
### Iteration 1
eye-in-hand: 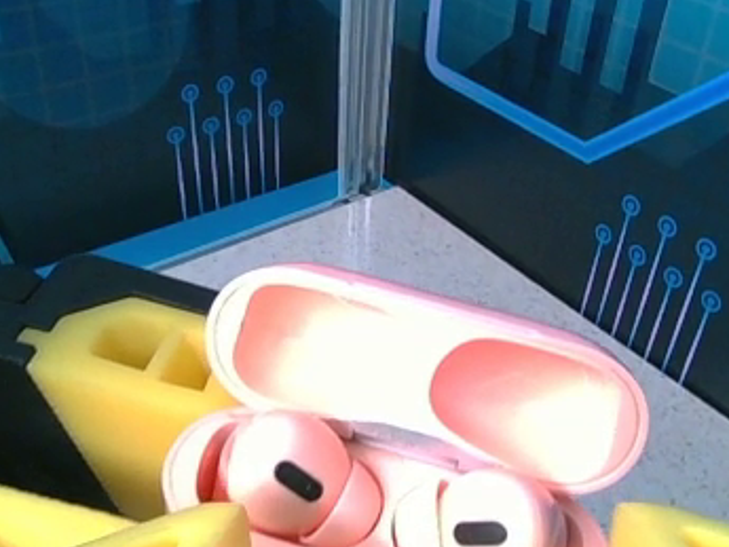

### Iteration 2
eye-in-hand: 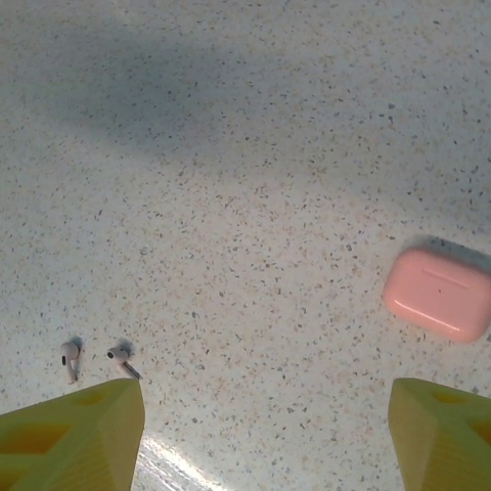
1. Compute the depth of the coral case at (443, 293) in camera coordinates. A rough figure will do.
22cm.
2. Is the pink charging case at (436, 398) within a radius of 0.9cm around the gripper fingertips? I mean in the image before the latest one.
Nope.
